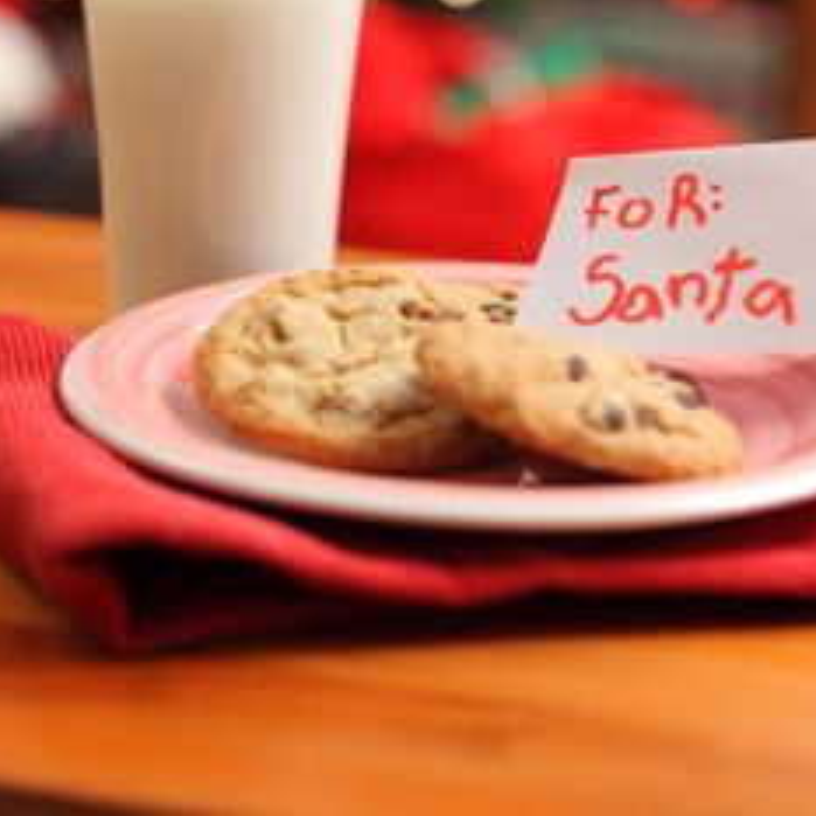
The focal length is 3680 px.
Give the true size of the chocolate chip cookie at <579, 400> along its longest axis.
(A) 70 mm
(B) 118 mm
A
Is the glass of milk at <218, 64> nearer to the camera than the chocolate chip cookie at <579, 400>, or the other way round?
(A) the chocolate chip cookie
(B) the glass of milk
A
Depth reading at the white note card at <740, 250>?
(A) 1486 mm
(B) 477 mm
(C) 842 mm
C
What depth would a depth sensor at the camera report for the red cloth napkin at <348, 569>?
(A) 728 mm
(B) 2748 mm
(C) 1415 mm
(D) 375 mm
A
